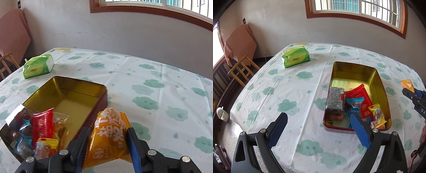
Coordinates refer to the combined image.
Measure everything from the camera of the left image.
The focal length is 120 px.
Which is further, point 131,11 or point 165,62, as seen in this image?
point 165,62

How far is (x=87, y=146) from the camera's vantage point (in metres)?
0.089

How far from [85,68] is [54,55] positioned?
306mm

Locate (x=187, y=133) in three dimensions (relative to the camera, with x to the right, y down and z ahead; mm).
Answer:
(186, 100, 203)

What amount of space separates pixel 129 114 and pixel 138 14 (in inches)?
40.76

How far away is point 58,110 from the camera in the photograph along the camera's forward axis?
0.281 m

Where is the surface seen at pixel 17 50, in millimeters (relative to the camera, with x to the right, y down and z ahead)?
(-1642, -719, 1645)

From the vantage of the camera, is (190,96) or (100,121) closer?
(100,121)

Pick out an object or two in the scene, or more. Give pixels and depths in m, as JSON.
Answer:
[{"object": "tablecloth", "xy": [176, 101], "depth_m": 0.287}, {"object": "tin", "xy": [71, 98], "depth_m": 0.314}, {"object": "orange snack packet", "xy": [110, 136], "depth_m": 0.088}]

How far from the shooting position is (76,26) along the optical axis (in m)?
1.309

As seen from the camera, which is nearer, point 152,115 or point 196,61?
point 152,115

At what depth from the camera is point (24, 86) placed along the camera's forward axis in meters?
0.385

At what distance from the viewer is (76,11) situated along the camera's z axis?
1.191 m

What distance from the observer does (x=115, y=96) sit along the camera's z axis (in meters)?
0.313

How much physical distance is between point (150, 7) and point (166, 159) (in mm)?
1143

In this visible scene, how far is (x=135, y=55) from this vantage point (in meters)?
1.167

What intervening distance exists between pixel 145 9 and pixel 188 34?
0.443m

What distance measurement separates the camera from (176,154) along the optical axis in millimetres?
169
